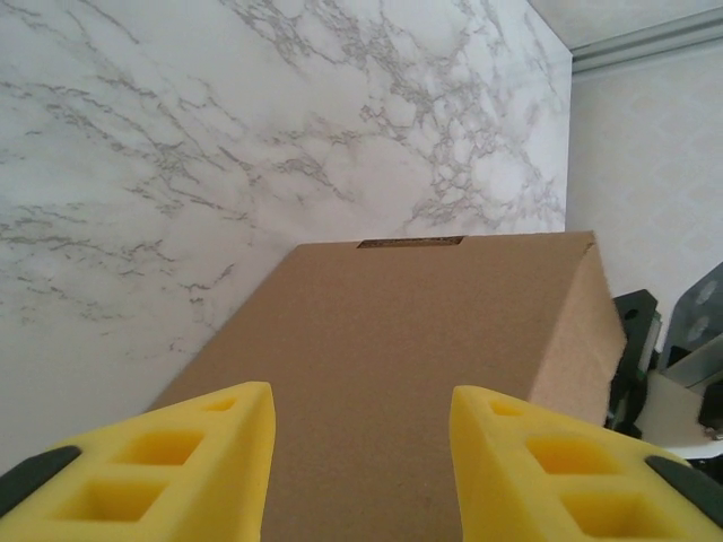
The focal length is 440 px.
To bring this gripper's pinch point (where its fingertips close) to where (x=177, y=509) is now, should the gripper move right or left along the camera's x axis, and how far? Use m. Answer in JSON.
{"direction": "left", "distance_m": 0.023}

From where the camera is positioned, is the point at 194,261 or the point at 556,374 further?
the point at 194,261

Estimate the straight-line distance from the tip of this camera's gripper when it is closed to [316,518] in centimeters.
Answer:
4.5

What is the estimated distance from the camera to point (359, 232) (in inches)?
11.98

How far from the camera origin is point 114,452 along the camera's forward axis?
0.064 metres

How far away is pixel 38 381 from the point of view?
6.71 inches

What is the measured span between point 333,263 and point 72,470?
173mm

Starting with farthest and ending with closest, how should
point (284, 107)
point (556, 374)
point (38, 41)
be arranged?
point (284, 107) > point (38, 41) > point (556, 374)

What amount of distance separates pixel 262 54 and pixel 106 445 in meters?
0.227

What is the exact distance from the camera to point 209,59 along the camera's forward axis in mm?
217

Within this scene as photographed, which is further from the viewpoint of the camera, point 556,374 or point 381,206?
point 381,206

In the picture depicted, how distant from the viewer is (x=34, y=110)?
0.166 metres

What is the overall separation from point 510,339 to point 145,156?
0.170m

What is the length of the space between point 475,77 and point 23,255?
0.388 metres

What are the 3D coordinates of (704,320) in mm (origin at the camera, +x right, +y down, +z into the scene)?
(121, 18, 153)

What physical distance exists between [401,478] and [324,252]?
5.67 inches

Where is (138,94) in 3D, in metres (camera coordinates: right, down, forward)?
(-0.098, -0.077, 0.193)

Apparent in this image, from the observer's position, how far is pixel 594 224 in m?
0.655

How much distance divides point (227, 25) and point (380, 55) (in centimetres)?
12.4

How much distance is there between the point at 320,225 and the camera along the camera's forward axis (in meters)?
0.277

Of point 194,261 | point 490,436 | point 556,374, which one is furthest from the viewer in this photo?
point 194,261

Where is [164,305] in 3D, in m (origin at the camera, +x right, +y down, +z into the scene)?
(-0.092, 0.017, 0.206)

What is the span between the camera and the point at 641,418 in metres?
0.182

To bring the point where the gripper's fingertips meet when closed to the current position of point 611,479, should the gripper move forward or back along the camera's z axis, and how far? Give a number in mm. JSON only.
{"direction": "back", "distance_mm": 37}

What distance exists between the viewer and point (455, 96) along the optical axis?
1.286ft

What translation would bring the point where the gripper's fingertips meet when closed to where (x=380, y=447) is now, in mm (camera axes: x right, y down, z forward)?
(5, 22, 33)

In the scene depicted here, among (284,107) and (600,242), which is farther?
(600,242)
